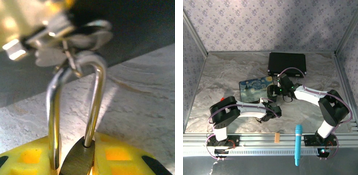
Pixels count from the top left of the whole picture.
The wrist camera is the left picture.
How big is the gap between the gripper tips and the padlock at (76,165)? ~2.5 cm.
